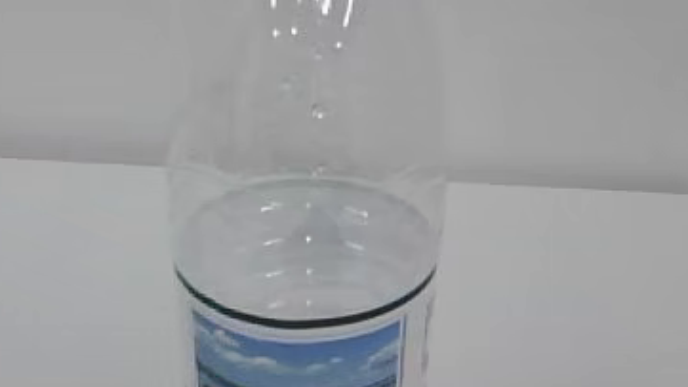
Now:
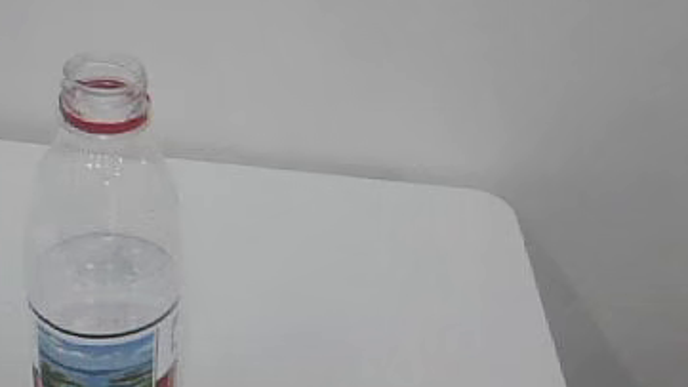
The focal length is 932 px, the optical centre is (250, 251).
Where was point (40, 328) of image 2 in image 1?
[199, 318]
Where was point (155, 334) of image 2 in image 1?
[400, 325]
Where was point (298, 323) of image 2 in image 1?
[576, 379]
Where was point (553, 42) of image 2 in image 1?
out of view
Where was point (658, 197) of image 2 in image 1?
out of view
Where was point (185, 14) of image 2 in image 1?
out of view
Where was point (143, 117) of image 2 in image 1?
out of view
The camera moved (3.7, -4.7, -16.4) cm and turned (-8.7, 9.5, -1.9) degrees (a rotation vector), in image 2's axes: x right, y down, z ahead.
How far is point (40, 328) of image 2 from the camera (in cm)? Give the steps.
Same point in image 1: (199, 318)
Lens distortion: small
With the camera's turn undone = (199, 318) rotated by (8.7, -9.5, 1.9) degrees = (41, 171)
Disparity in y = 171 - 328 = -157 px
Pixels from centre = 171 - 251 = -80 px
Depth = (focal length × move down - pixels from centre × move ahead) / disparity = (932 × (-4.7) - (-80) × (-16.4)) / (-157) = (-4380.4 - 1312) / (-157) = -5692.4 / (-157) = 36.3 cm
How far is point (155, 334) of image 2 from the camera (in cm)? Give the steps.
Same point in image 1: (400, 325)
Lens distortion: small
With the camera's turn undone = (400, 325) rotated by (8.7, -9.5, 1.9) degrees = (244, 185)
Disparity in y = 185 - 334 = -149 px
Pixels from centre = 185 - 251 = -66 px
Depth = (focal length × move down - pixels from centre × move ahead) / disparity = (932 × (-4.7) - (-66) × (-16.4)) / (-149) = (-4380.4 - 1082.4) / (-149) = -5462.8 / (-149) = 36.7 cm
